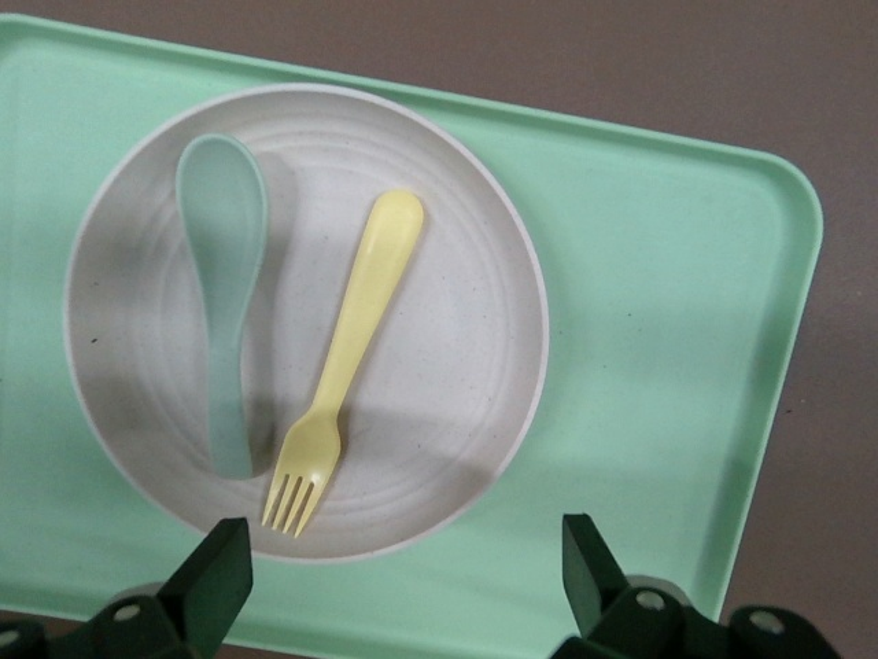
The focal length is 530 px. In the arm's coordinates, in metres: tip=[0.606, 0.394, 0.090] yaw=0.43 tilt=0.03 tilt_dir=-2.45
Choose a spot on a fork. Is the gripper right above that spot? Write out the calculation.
Fork: pixel (312, 442)
Going straight down, the gripper lands at: (422, 437)
Offset right in the picture ≈ -0.049 m
Offset up in the picture ≈ 0.001 m
Picture right, in the arm's axes = (cos(yaw), sin(yaw)) = (cos(0.43), sin(0.43)) = (0.909, 0.417)
Picture up, in the arm's axes = (-sin(yaw), cos(yaw)) = (-0.417, 0.909)
Move = offset right × picture right + offset up × picture up = -0.049 × (0.909, 0.417) + 0.001 × (-0.417, 0.909) = (-0.045, -0.020) m
Target = tip + move = (0.606, 0.394) + (-0.045, -0.020) = (0.561, 0.374) m
Distance to move = √((-0.045)² + (-0.020)²) = 0.049 m
Lined up (within 0.02 m)? 0.049 ≥ 0.02, so no
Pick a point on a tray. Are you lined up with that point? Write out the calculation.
Tray: pixel (678, 243)
Going straight down, the gripper lands at: (422, 437)
Offset right in the picture ≈ 0.116 m
Offset up in the picture ≈ 0.088 m
Picture right, in the arm's axes = (cos(yaw), sin(yaw)) = (cos(0.43), sin(0.43)) = (0.909, 0.417)
Picture up, in the arm's axes = (-sin(yaw), cos(yaw)) = (-0.417, 0.909)
Move = offset right × picture right + offset up × picture up = 0.116 × (0.909, 0.417) + 0.088 × (-0.417, 0.909) = (0.069, 0.128) m
Target = tip + move = (0.606, 0.394) + (0.069, 0.128) = (0.675, 0.522) m
Distance to move = √(0.069² + 0.128²) = 0.145 m
Lined up (within 0.02 m)? 0.145 ≥ 0.02, so no
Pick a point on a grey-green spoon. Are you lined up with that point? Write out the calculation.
Grey-green spoon: pixel (221, 186)
Going straight down, the gripper lands at: (422, 437)
Offset right in the picture ≈ -0.078 m
Offset up in the picture ≈ 0.111 m
Picture right, in the arm's axes = (cos(yaw), sin(yaw)) = (cos(0.43), sin(0.43)) = (0.909, 0.417)
Picture up, in the arm's axes = (-sin(yaw), cos(yaw)) = (-0.417, 0.909)
Move = offset right × picture right + offset up × picture up = -0.078 × (0.909, 0.417) + 0.111 × (-0.417, 0.909) = (-0.117, 0.068) m
Target = tip + move = (0.606, 0.394) + (-0.117, 0.068) = (0.489, 0.462) m
Distance to move = √((-0.117)² + 0.068²) = 0.135 m
Lined up (within 0.02 m)? 0.135 ≥ 0.02, so no
